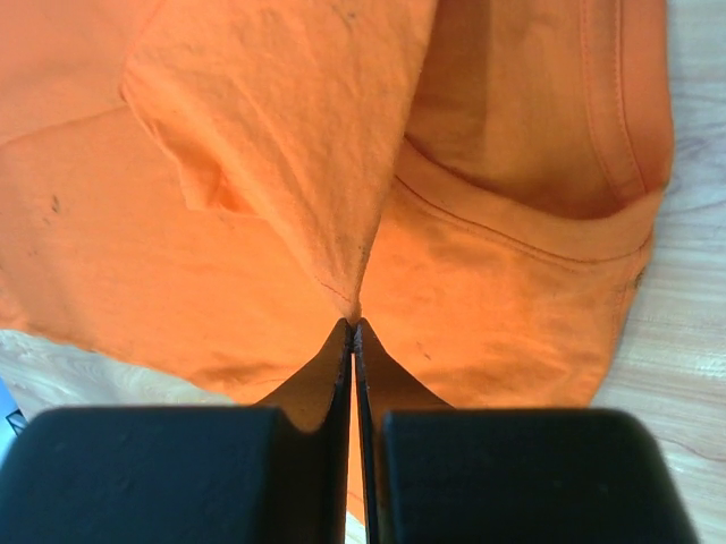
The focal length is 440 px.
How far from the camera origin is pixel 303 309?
25.0 cm

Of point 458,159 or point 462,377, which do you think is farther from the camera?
point 462,377

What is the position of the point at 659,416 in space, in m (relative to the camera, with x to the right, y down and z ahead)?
(0.125, 0.061, 0.180)

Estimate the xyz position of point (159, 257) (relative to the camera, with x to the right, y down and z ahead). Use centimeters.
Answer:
(-13.4, -0.8, 29.5)

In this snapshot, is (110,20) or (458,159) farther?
(110,20)

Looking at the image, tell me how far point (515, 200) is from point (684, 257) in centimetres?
6.0

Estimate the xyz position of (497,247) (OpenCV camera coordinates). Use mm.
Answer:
(57, -9, 178)

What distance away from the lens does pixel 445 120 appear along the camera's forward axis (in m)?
0.167

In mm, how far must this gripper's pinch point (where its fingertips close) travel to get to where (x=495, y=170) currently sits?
81

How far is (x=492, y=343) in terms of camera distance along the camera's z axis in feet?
0.655

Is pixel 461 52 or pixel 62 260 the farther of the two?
pixel 62 260

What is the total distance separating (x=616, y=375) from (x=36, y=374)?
612mm

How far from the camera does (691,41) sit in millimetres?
127

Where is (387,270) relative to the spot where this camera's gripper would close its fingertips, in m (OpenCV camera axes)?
(0.015, -0.020, 0.062)

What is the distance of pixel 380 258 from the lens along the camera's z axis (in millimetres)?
210

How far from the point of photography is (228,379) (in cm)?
32.0

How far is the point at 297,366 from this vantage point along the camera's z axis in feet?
0.906

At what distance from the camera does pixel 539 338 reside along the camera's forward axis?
182 millimetres

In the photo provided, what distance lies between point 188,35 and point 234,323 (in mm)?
170

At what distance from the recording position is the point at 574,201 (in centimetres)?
15.8

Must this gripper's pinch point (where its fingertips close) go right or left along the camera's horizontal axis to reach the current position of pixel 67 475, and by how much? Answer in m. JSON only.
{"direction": "left", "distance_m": 0.019}

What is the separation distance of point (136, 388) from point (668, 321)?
416 millimetres

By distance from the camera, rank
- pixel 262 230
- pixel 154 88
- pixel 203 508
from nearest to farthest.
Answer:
pixel 203 508, pixel 154 88, pixel 262 230

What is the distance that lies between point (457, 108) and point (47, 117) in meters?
0.272

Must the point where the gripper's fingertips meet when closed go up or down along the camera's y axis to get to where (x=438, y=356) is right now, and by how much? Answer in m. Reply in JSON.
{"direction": "down", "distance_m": 0.023}

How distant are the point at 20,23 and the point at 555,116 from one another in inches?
11.78

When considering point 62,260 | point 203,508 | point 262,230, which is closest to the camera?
point 203,508
